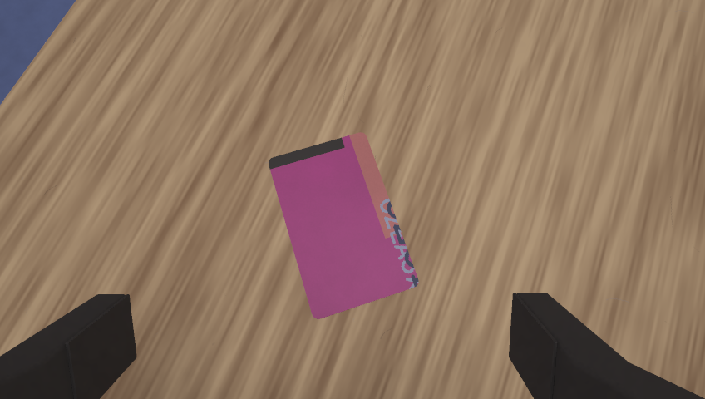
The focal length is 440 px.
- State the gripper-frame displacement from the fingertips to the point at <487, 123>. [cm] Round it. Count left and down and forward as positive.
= -8, -4, 15
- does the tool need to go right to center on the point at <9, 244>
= nope
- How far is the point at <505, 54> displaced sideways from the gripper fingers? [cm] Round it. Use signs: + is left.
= -9
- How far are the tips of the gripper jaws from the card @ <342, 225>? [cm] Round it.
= 12
